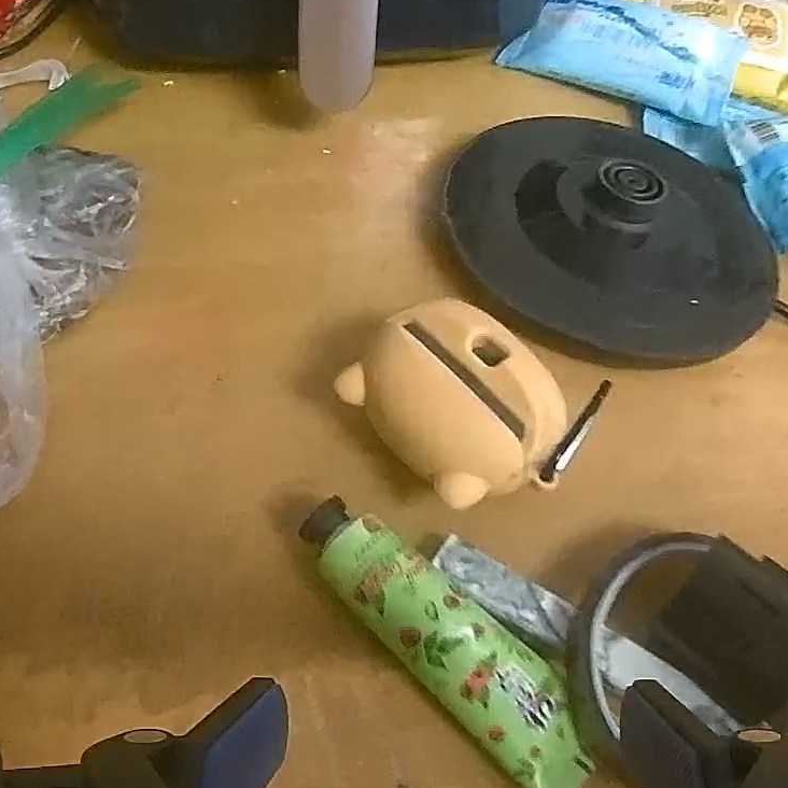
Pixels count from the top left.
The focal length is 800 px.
**Measure the width of the tan bear-shaped case from the image. Measure in mm. Reply in plain English.**
The real-world width of the tan bear-shaped case is close to 71 millimetres.

**distance from camera to the tan bear-shaped case in mm? Reply in plain English.**
From the lens, the tan bear-shaped case is about 239 millimetres away.

